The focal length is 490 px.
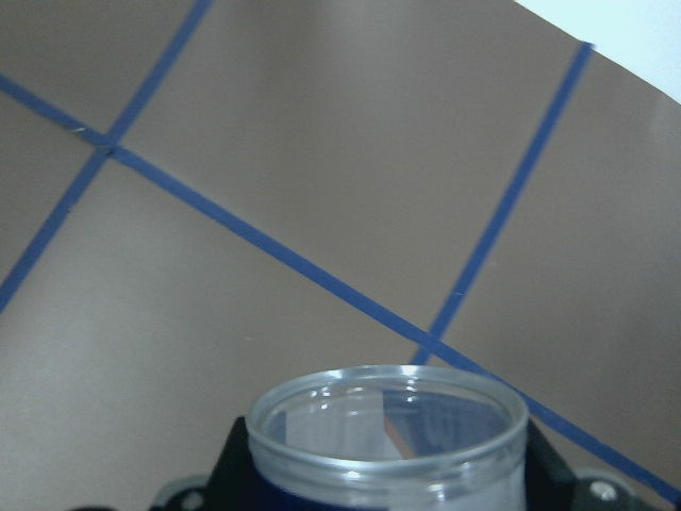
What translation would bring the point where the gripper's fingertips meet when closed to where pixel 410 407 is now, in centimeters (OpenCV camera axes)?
(1.2, -0.5, 1.5)

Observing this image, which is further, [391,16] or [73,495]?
[391,16]

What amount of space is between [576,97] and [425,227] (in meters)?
0.14

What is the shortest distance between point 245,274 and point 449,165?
15.5 cm

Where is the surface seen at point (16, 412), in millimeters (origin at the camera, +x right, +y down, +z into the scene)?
(-199, 95, 300)

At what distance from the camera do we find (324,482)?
121 mm

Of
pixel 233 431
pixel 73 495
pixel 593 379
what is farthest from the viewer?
pixel 593 379

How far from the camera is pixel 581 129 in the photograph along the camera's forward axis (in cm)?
34.5

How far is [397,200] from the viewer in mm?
330

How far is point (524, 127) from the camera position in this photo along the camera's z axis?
13.47 inches

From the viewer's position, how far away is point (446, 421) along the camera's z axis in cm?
17.3

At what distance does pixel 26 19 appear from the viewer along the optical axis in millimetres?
324

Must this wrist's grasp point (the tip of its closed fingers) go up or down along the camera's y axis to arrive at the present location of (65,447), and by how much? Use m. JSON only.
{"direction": "down", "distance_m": 0.058}

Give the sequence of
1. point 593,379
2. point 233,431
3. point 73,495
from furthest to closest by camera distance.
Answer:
point 593,379, point 73,495, point 233,431

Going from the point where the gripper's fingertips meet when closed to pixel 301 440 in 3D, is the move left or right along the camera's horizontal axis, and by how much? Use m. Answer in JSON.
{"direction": "left", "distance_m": 0.026}

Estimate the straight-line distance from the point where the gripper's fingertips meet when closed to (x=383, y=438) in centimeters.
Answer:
1.2

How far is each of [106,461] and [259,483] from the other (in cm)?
21.8

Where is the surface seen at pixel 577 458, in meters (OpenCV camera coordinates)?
(0.155, 0.132, 0.323)

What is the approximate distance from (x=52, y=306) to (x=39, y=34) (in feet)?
0.59

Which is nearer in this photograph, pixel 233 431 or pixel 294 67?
pixel 233 431

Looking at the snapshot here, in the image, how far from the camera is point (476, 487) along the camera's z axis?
130 mm

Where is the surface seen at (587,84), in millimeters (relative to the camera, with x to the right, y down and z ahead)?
(174, -122, 349)

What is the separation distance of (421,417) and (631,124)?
0.953 ft

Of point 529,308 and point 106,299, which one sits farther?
point 529,308

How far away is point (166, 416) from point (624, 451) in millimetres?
298

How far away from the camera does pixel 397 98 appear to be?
0.34 m

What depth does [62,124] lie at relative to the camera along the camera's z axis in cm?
31.8
